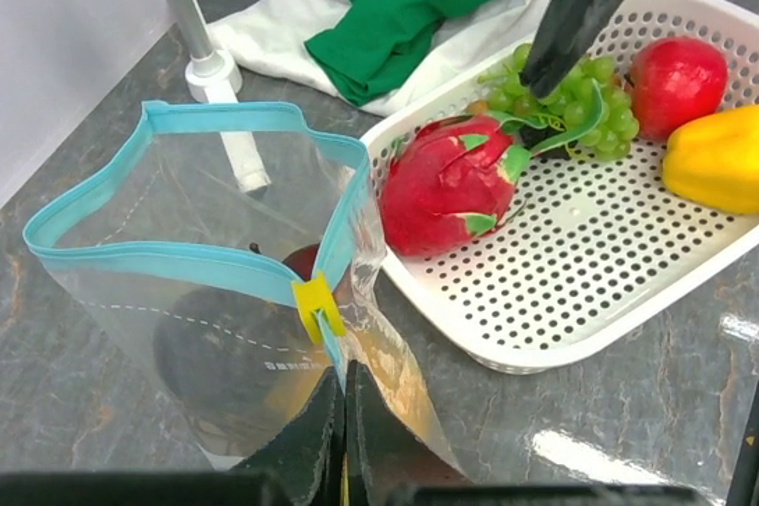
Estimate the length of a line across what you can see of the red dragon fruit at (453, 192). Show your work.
Physical size ≈ 8.9 cm
Edges: (406, 151), (494, 228)
Size in the image = sqrt((494 - 406)^2 + (228 - 151)^2) = 117 px
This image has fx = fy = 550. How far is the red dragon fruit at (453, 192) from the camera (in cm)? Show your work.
Depth = focal length * physical size / size in the image = 550 * 8.9 / 117 = 41.8 cm
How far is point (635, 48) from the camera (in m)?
0.492
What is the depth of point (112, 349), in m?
0.477
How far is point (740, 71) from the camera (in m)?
0.440
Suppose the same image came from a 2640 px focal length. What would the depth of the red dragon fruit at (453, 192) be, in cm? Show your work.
Depth = focal length * physical size / size in the image = 2640 * 8.9 / 117 = 200.8 cm
